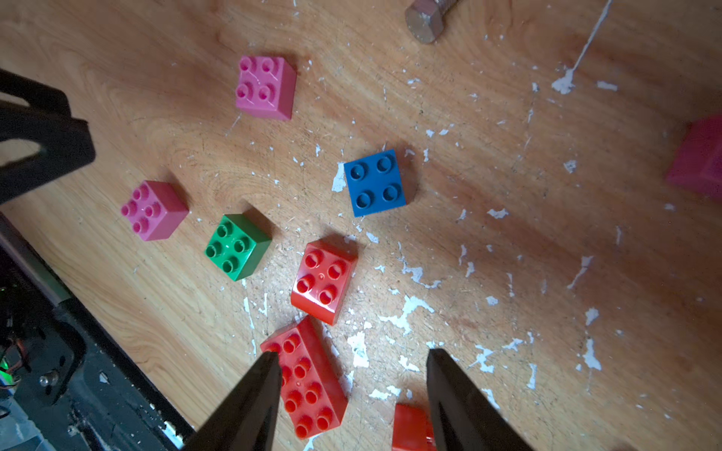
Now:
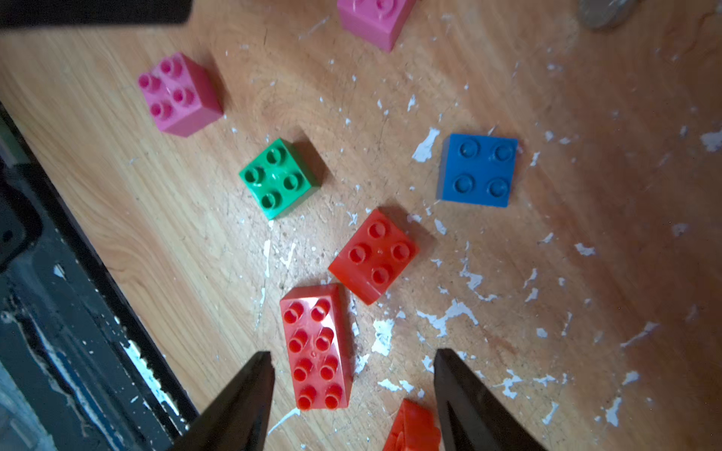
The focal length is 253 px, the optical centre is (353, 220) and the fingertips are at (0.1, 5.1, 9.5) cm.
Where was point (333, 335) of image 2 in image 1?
[310, 361]
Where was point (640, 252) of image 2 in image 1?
[546, 198]
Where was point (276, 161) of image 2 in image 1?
[226, 233]
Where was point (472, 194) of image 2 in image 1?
[374, 205]
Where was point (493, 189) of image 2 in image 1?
[388, 195]
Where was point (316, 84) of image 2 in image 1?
[246, 163]
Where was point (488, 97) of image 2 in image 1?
[372, 122]
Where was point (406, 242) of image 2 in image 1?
[339, 261]
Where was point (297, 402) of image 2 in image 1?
[296, 433]
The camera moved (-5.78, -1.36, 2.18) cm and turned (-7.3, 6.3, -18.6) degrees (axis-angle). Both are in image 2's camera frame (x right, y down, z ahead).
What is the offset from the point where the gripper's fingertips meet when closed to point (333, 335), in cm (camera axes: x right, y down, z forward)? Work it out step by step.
Same point in image 1: (310, 361)
Lens distortion: small
With the camera's turn undone = (310, 361) rotated by (7.3, -6.3, 18.6) degrees = (247, 301)
Disparity in x = 247 - 333 = -86 px
Pixels from centre = 247 - 353 = -106 px
Depth = (focal length * move right - pixels from centre * move ahead) / disparity = (253 * (-5.78) - (-106) * 2.18) / (-86) = (-1462.34 - (-231.08)) / (-86) = -1231.26 / (-86) = 14.3 cm
Right of the camera ≈ -1.1 cm
Down from the camera ≈ 6.1 cm
Offset = (right, down, depth) - fingertips = (-1.1, 6.1, 14.3) - (0.1, 5.1, 9.5) = (-1.2, 1.0, 4.8) cm
Between the fingers? no
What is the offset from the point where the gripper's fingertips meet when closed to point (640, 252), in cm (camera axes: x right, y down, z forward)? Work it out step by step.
Same point in image 1: (546, 198)
Lens distortion: small
With the camera's turn undone = (546, 198) rotated by (7.3, -6.3, 18.6) degrees = (508, 223)
Disparity in x = 508 - 640 = -132 px
Pixels from centre = 508 - 353 = 155 px
Depth = (focal length * move right - pixels from centre * move ahead) / disparity = (253 * (-5.78) - 155 * 2.18) / (-132) = (-1462.34 - 337.9) / (-132) = -1800.24 / (-132) = 13.6 cm
Right of the camera = (x - centre x) * depth / focal length = (640 - 353) * 13.6 / 253 = 15.4 cm
Down from the camera = (y - centre y) * depth / focal length = (252 - 220) * 13.6 / 253 = 1.7 cm
Offset = (right, down, depth) - fingertips = (15.4, 1.7, 13.6) - (0.1, 5.1, 9.5) = (15.3, -3.4, 4.1) cm
Between the fingers? no
